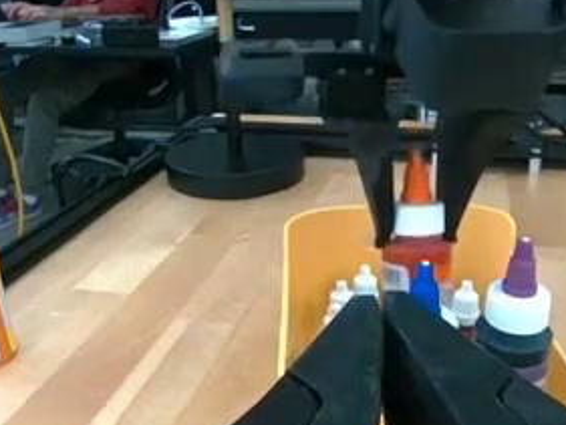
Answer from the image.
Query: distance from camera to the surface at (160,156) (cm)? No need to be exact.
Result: Looks like 75 cm.
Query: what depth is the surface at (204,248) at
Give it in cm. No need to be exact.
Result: Approximately 57 cm.
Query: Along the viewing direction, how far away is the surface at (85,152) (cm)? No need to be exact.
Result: About 290 cm from the camera.
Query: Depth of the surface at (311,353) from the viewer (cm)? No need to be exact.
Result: Around 8 cm.
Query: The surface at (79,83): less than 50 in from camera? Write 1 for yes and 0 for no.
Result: 0
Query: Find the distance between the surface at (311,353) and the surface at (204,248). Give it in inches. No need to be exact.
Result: About 19 in.
